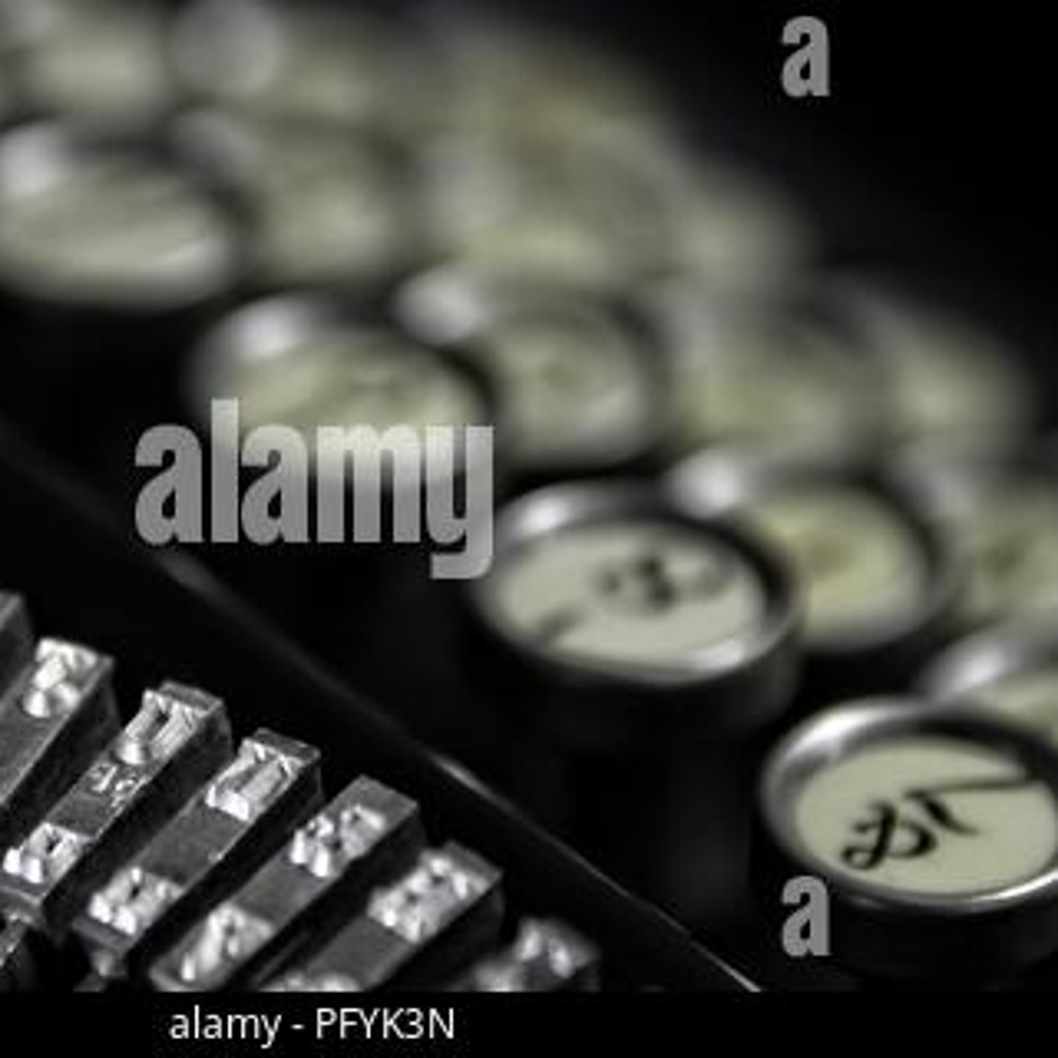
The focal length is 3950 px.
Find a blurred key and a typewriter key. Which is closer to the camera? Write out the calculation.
Blurred key: pixel (81, 252), depth ≈ 20.0 cm
Typewriter key: pixel (633, 679), depth ≈ 16.2 cm
Depths: 16.2 < 20.0
Closer: typewriter key
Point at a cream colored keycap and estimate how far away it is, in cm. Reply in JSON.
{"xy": [633, 596], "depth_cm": 17.2}
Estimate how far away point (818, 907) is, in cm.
15.1
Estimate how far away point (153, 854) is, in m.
0.146
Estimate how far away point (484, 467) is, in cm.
17.8
